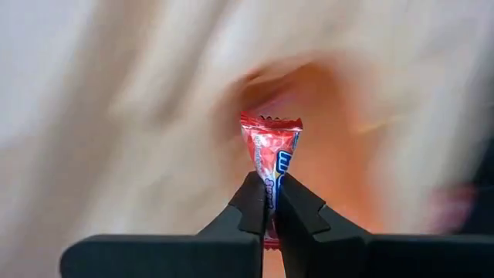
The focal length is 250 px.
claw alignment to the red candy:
0.2 centimetres to the left, 2.5 centimetres up
